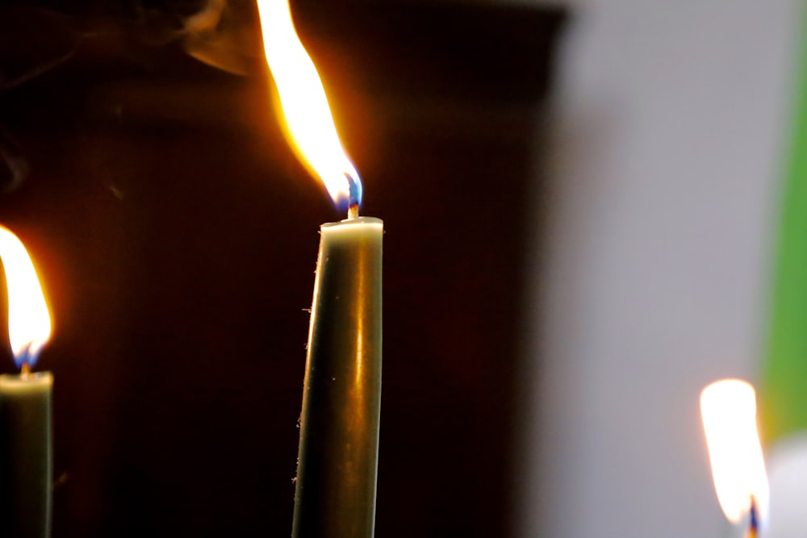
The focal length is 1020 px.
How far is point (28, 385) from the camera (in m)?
0.247
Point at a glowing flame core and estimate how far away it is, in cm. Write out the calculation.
Location: (734, 447)
Endpoints: (725, 379), (742, 518)
Apparent span = √((742 − 725)² + (518 − 379)²) = 140 px
Physical span ≈ 3.5 cm
Depth = focal length × physical span ÷ apparent span = 1020 × 3.5 ÷ 140 = 25.5 cm
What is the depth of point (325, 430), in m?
0.209
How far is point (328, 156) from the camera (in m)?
0.232
